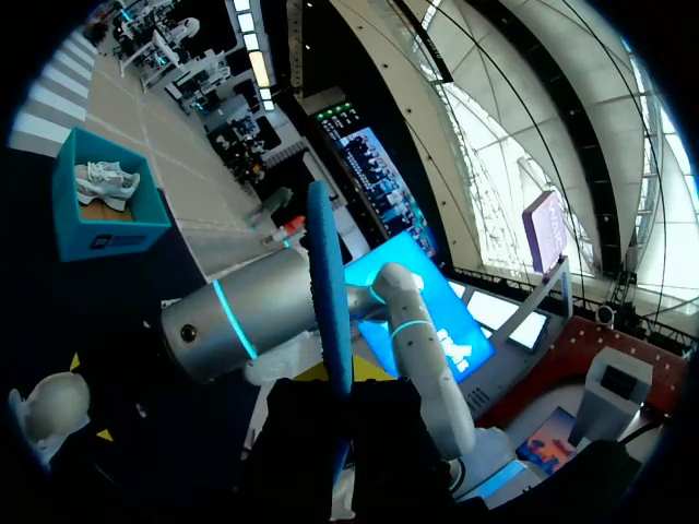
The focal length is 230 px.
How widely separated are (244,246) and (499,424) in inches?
189.21

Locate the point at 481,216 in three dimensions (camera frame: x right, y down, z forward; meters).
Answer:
(3.807, -1.448, 5.698)

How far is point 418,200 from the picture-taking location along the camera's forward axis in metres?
7.032

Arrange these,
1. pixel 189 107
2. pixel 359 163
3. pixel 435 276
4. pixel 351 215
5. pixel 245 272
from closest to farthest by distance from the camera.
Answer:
pixel 245 272
pixel 435 276
pixel 189 107
pixel 359 163
pixel 351 215

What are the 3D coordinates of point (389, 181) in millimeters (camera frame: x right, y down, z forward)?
(1364, -2793, 7096)

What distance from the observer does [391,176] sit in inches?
276.87

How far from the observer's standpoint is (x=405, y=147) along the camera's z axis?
6.406 meters

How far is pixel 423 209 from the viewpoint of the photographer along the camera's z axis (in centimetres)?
710.5

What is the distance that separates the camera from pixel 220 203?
156.47 inches

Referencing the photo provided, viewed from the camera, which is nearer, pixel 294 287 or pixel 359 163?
pixel 294 287

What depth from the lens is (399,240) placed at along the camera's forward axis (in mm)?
1545

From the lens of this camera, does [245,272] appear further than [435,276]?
No

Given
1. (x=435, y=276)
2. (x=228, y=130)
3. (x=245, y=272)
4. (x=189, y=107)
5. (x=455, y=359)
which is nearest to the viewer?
(x=245, y=272)

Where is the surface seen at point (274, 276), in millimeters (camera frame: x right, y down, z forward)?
(-73, 9, 224)

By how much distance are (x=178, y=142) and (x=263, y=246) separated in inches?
132.73

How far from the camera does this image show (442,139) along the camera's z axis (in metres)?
5.929

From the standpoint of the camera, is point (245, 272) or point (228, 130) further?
point (228, 130)

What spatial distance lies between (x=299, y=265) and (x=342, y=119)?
7885 millimetres

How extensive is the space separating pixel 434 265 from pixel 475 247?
5.965m

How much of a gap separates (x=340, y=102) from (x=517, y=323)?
773.7cm

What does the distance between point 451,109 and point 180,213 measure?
6.884 m

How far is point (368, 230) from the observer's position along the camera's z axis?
25.954ft

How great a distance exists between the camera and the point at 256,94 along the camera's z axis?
5239 millimetres
